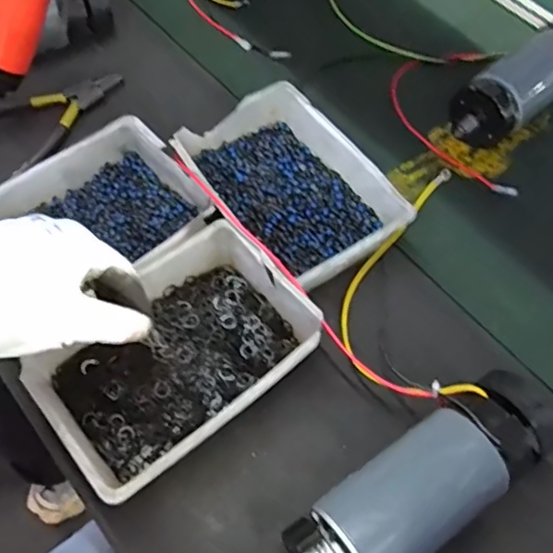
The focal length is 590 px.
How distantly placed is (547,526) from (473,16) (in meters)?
0.817

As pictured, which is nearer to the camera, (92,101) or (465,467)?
(465,467)

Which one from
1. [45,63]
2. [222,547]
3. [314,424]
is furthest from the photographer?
[45,63]

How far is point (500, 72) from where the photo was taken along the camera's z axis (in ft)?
2.138

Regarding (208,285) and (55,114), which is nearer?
(208,285)

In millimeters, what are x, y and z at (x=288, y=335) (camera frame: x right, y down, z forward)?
(11, 50, 502)

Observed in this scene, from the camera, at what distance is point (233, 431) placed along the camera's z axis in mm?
458

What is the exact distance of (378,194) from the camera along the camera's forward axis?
0.548 m

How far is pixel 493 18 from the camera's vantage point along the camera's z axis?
942 mm

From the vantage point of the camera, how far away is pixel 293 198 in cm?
58.2

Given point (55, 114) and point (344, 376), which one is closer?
point (344, 376)

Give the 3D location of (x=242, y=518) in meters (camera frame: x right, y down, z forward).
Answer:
(-0.025, 0.177, 0.426)

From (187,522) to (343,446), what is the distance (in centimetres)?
13.0

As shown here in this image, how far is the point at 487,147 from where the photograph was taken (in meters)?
0.664

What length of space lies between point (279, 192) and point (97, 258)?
0.814ft

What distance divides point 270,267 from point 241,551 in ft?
0.706

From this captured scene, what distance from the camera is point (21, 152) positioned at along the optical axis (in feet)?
2.018

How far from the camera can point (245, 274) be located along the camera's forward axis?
1.750ft

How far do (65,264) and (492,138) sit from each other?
48.8 cm

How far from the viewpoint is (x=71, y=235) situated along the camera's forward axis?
1.205ft

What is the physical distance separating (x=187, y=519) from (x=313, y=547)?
0.104 metres

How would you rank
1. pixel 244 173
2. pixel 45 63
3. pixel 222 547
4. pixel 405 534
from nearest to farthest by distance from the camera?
pixel 405 534, pixel 222 547, pixel 244 173, pixel 45 63

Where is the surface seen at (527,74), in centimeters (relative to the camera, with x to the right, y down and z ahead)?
(27.9, -22.4, 66.1)
